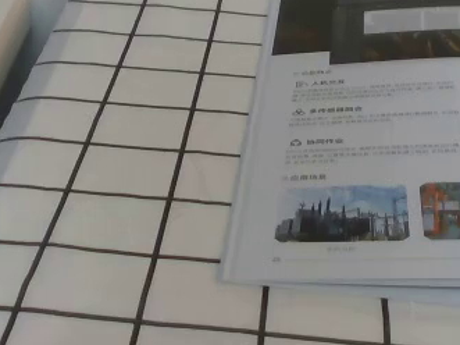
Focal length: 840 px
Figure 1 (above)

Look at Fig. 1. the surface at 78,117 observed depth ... 0.457 m
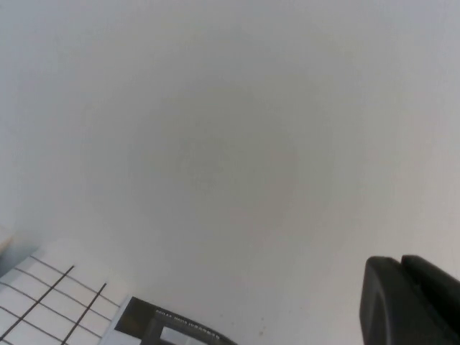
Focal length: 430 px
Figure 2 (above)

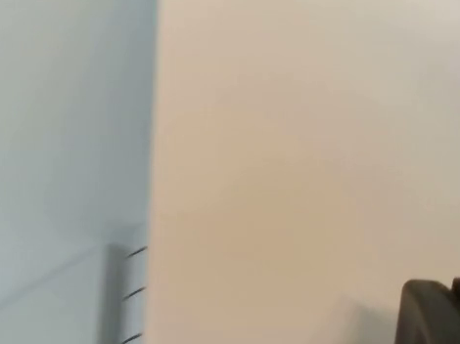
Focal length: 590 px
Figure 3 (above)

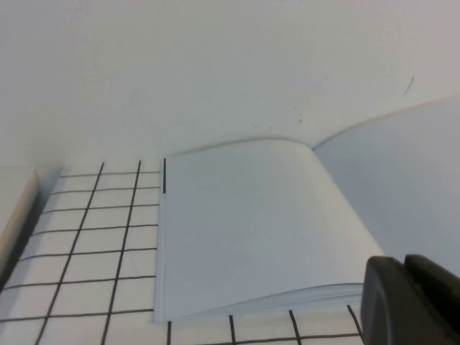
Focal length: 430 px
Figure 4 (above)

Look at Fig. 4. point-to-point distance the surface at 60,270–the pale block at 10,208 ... 0.143 m
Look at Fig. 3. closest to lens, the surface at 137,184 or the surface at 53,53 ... the surface at 53,53
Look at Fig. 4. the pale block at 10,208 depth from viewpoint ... 0.506 m
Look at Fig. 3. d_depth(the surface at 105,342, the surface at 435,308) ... 0.395 m
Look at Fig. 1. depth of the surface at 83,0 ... 0.570 m
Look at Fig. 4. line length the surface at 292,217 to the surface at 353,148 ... 0.174 m
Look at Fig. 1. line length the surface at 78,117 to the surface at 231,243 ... 0.133 m
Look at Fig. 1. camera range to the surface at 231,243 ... 0.372 m
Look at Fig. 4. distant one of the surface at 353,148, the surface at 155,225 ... the surface at 353,148
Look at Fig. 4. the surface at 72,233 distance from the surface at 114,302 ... 0.121 m
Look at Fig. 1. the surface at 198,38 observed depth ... 0.528 m
